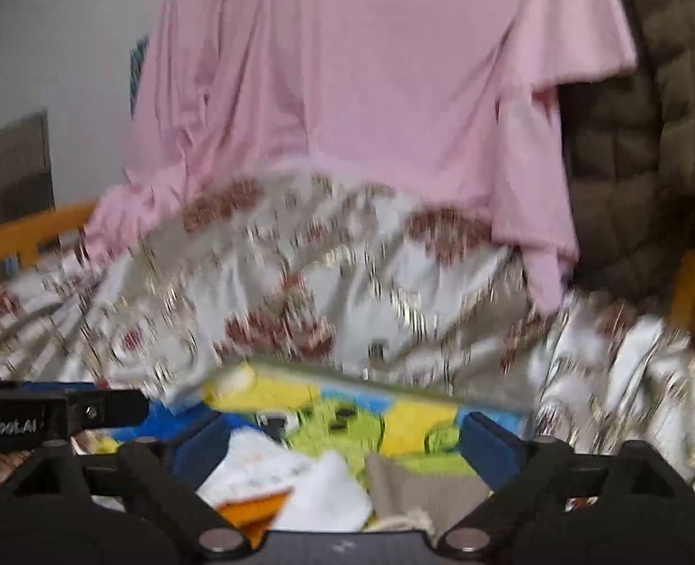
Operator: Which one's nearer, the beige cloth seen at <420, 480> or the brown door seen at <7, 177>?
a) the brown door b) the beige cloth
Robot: b)
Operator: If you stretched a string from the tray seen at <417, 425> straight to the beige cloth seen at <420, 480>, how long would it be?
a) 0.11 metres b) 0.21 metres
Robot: a)
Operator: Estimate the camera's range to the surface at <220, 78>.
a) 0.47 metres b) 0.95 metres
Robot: b)
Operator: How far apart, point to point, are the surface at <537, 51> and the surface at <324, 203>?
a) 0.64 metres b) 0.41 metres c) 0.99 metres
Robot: b)
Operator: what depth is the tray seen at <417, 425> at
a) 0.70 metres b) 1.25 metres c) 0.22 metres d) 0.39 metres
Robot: d)
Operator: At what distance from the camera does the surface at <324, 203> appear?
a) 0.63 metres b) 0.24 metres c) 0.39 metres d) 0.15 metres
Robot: a)
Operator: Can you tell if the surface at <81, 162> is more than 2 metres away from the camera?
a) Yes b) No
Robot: b)
